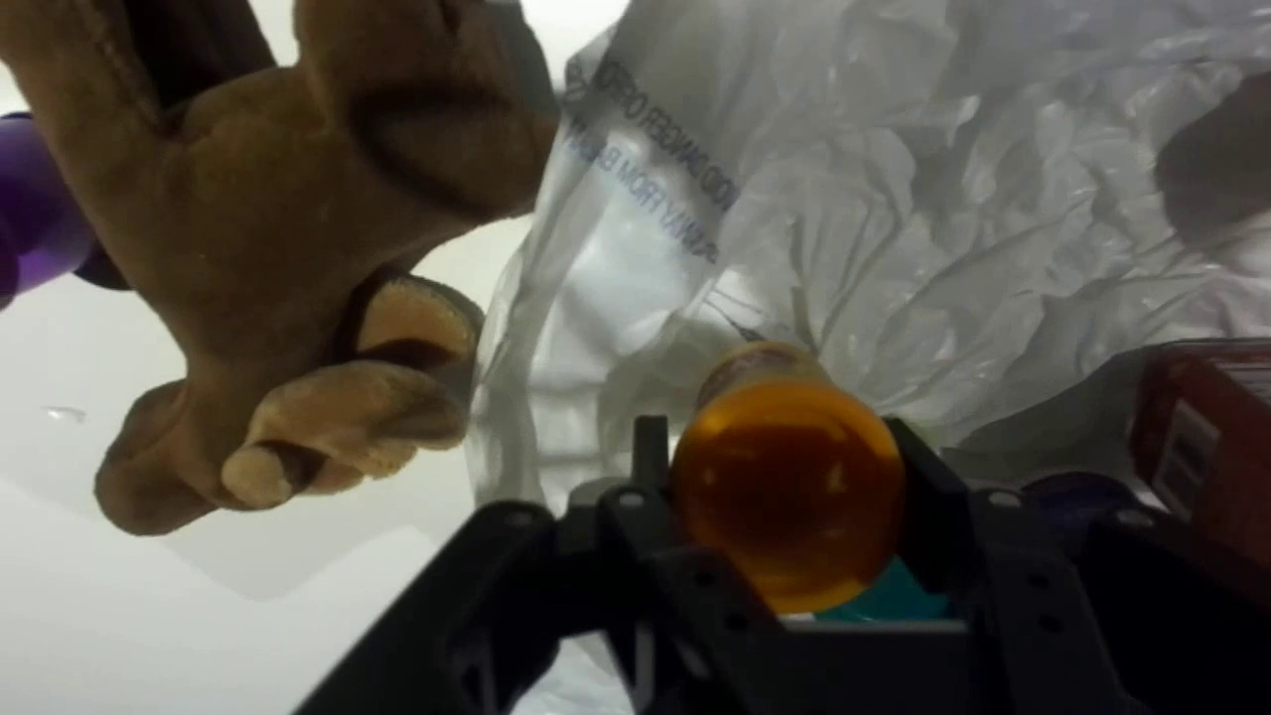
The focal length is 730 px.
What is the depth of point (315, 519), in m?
0.282
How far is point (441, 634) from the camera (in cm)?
9.1
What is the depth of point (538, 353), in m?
0.171
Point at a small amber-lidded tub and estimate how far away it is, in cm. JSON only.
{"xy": [789, 497], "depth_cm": 14.4}
